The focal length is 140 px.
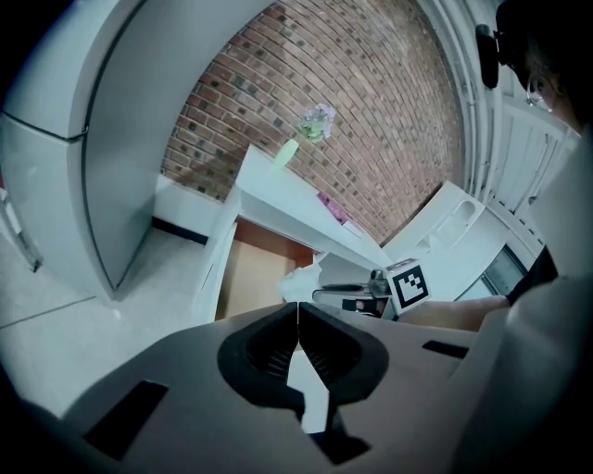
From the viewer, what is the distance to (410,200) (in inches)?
52.62

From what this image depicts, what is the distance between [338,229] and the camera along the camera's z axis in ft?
1.460

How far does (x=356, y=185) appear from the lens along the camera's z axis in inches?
40.55

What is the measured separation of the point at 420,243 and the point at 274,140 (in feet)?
8.265

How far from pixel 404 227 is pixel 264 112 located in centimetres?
188.2

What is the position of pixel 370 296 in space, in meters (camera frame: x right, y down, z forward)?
(0.120, 0.101, 0.204)

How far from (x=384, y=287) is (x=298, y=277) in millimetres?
155

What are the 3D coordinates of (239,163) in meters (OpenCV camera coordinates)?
(-0.328, -0.411, 0.715)

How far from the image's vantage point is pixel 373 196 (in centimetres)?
115.5

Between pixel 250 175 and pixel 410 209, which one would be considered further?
pixel 410 209

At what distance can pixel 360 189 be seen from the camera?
1067mm

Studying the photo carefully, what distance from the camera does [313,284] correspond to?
26.2 cm

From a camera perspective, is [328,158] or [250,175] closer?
[250,175]

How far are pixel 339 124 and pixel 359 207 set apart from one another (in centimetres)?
72.1

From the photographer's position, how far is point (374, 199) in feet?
3.872

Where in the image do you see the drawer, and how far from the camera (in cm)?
[247, 275], 40.9 cm

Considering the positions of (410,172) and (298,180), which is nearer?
(298,180)

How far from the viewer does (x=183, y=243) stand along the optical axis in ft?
2.682
